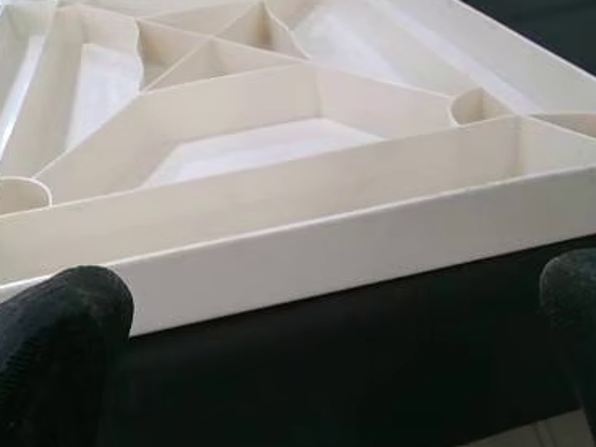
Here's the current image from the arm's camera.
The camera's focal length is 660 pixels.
Operator: Quick one: depth of point (x=583, y=214)?
A) 0.164 meters
B) 0.271 meters
Robot: B)
Operator: How far is point (x=80, y=78) away from point (x=54, y=170)?
A) 0.569 meters
B) 0.200 meters
C) 0.337 meters
Robot: B)
Operator: I want to know how far point (x=80, y=78) is from the camera.
A) 0.116 meters
B) 0.239 meters
C) 0.056 meters
D) 0.493 meters
Robot: D)
Operator: Any idea how far point (x=284, y=431) is from point (x=384, y=305)?
A) 0.193 meters
B) 0.069 meters
C) 0.116 meters
Robot: B)
Operator: How far from the camera would you say point (x=54, y=170) is?
A) 0.145 meters
B) 0.469 meters
C) 0.214 meters
D) 0.317 meters
Robot: D)
Operator: how far point (x=583, y=214) from point (x=316, y=402)
A) 0.050 meters
B) 0.135 meters
C) 0.083 meters
Robot: B)
